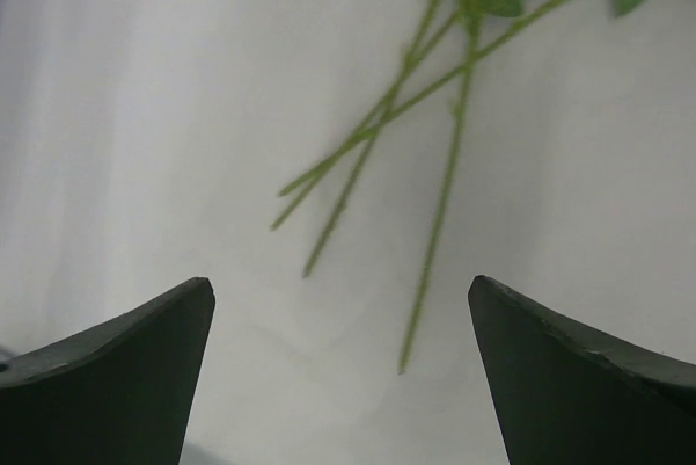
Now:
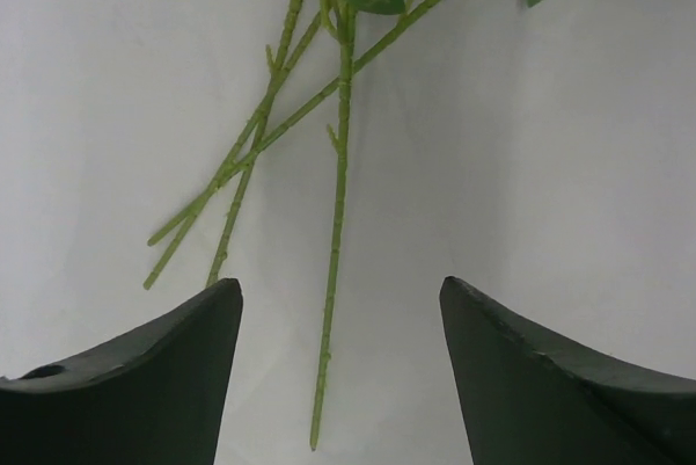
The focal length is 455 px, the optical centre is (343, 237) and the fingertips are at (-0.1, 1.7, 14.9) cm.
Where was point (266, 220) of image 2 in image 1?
[382, 181]
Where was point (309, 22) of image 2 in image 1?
[440, 25]
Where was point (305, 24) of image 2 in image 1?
[436, 27]
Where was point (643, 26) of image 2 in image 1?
out of view
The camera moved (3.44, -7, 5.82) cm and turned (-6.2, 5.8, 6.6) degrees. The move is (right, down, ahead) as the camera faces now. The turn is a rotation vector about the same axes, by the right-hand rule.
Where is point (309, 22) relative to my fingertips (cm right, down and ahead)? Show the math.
In image 1: (440, 25)
Lens distortion: small
Without the rotation = (440, 25) rotated by (6.2, -5.8, -6.6) degrees = (368, -42)
Shift in y = -42 - 22 = -64 px
Pixels from centre = -42 - 237 = -279 px
Depth = (focal length * move down - pixels from centre * move ahead) / shift = (455 * (-7) - (-279) * 5.82) / (-64) = (-3185 - (-1623.78)) / (-64) = -1561.22 / (-64) = 24.4 cm
Right of the camera = (x - centre x) * depth / focal length = (309 - 343) * 24.4 / 455 = -1.8 cm
Down from the camera = (y - centre y) * depth / focal length = (22 - 237) * 24.4 / 455 = -11.5 cm
Offset = (right, down, depth) - fingertips = (-1.8, -11.5, 24.4) - (-0.1, 1.7, 14.9) = (-1.7, -13.2, 9.5) cm
Would closing now pinch that exact spot? no
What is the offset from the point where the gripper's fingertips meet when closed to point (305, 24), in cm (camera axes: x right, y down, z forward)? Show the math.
In image 1: (436, 27)
Lens distortion: small
Without the rotation = (436, 27) rotated by (6.2, -5.8, -6.6) degrees = (364, -40)
Shift in y = -40 - 24 = -64 px
Pixels from centre = -40 - 237 = -277 px
Depth = (focal length * move down - pixels from centre * move ahead) / shift = (455 * (-7) - (-277) * 5.82) / (-64) = (-3185 - (-1612.14)) / (-64) = -1572.86 / (-64) = 24.6 cm
Right of the camera = (x - centre x) * depth / focal length = (305 - 343) * 24.6 / 455 = -2.1 cm
Down from the camera = (y - centre y) * depth / focal length = (24 - 237) * 24.6 / 455 = -11.5 cm
Offset = (right, down, depth) - fingertips = (-2.1, -11.5, 24.6) - (-0.1, 1.7, 14.9) = (-2.0, -13.2, 9.7) cm
Would closing now pinch that exact spot? no
